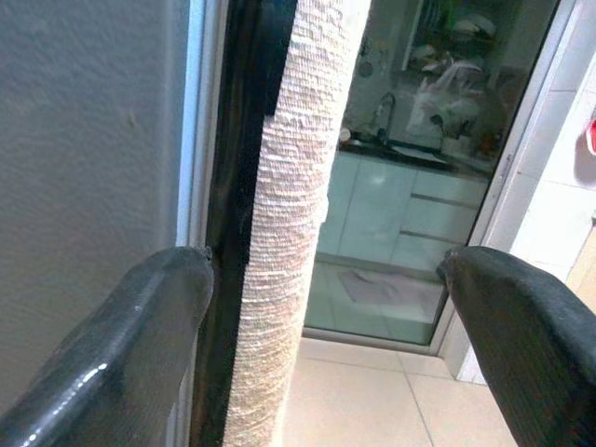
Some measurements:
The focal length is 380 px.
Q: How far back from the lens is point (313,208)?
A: 11.3 cm
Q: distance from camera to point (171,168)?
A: 10.3 cm
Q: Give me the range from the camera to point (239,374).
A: 12.2 cm
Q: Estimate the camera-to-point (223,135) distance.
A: 9.3 cm
